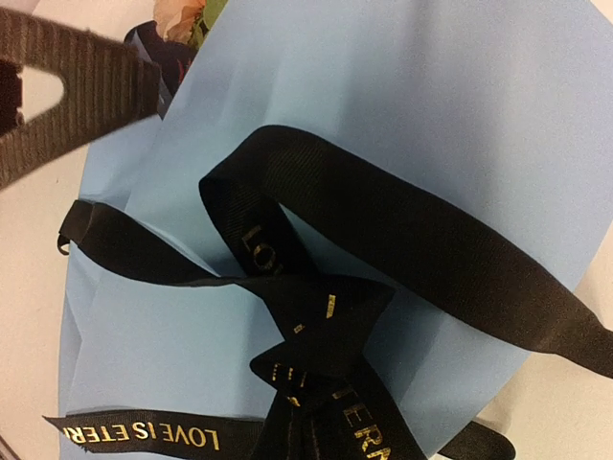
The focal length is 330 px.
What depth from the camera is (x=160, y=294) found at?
0.392 feet

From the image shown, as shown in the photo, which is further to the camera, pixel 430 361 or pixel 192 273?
pixel 192 273

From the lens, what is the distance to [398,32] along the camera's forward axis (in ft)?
0.33

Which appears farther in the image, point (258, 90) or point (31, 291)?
point (31, 291)

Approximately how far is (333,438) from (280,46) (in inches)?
5.44

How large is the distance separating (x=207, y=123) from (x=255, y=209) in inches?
1.93

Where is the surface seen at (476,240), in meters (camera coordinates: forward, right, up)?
(0.085, 0.051, -0.003)

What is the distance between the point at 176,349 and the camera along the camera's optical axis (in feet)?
0.38

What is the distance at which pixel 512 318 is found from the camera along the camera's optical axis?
0.08 metres

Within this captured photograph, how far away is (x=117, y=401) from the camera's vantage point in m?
0.12

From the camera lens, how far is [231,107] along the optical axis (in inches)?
5.05

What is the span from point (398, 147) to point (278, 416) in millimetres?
88

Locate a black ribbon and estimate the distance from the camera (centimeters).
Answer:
[383, 241], 9.3 centimeters

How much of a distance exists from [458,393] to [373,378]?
33 millimetres

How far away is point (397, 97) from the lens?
0.10 m

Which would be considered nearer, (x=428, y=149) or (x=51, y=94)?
(x=428, y=149)

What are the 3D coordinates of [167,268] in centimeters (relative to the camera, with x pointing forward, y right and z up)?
(11.7, -5.0, -1.4)

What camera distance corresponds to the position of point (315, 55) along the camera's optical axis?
11.8 centimetres
